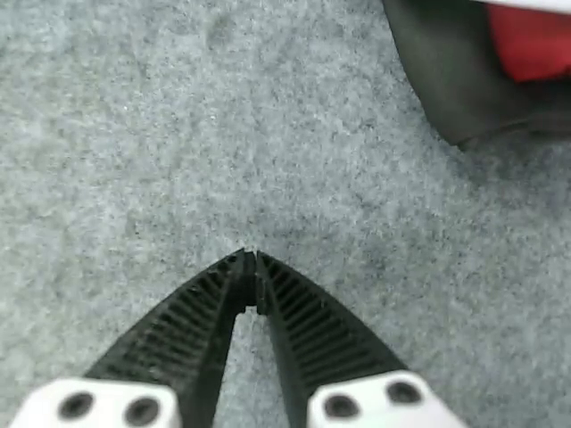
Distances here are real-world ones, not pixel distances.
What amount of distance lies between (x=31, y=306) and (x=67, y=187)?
0.138 feet

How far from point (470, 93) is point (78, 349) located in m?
0.152

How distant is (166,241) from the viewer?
0.141 m

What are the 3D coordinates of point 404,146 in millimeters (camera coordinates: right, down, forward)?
(45, -22, 146)

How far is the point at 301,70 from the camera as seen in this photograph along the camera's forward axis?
14.8 cm

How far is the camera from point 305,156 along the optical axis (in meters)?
0.145

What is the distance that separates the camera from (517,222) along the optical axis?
0.477 feet

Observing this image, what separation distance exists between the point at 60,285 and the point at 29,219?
0.025 meters

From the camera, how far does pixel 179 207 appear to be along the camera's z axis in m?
0.142

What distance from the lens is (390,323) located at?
5.50 inches

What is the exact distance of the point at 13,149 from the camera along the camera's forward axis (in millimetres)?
143

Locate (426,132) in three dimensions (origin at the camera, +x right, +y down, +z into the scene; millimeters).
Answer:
(53, -28, 148)

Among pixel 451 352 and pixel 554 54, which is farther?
pixel 451 352

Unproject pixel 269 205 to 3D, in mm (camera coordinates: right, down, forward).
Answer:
(-4, -1, 143)

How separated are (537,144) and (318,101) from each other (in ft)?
0.268

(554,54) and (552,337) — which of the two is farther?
(552,337)

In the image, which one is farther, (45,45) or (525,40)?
(45,45)

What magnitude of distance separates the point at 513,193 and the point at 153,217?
0.128m

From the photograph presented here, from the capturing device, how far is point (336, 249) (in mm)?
142

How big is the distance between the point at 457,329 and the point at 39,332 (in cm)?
14.2

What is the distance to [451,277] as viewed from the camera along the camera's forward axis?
5.60 inches
